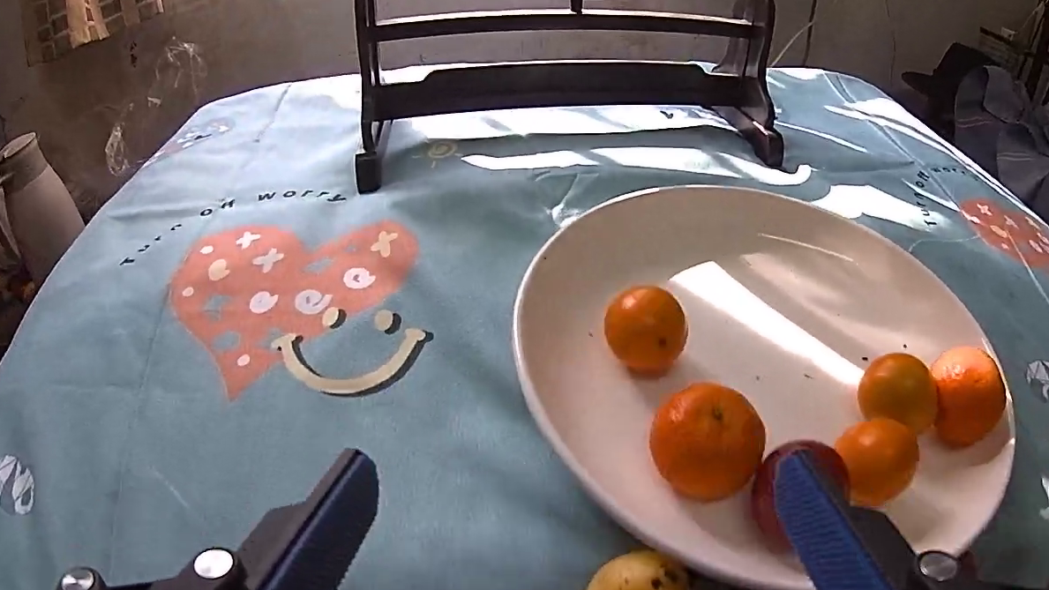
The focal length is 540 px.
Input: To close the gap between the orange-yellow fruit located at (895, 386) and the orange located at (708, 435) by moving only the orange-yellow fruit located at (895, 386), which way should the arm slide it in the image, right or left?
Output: left
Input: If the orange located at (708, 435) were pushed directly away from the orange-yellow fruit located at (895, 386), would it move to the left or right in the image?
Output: left
